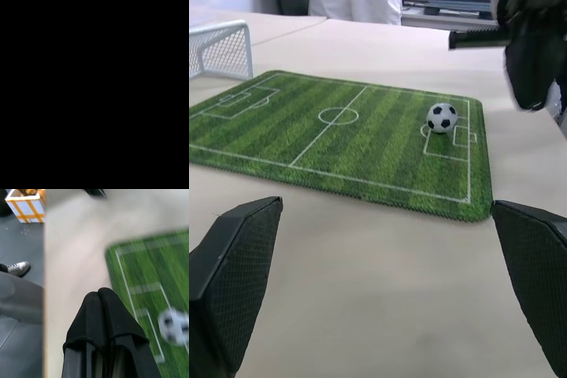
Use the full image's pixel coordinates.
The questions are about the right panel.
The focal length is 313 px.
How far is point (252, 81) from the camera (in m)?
0.32
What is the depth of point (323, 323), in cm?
10.8
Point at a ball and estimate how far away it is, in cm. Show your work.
Pixel: (442, 118)
Endpoints: (426, 117), (457, 117)
Size in the image = 457 - 426 = 31 px
True size ≈ 2.4 cm
Distance = focal length * true size / size in the image = 313 * 2.4 / 31 = 24.2 cm
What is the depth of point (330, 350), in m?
0.10
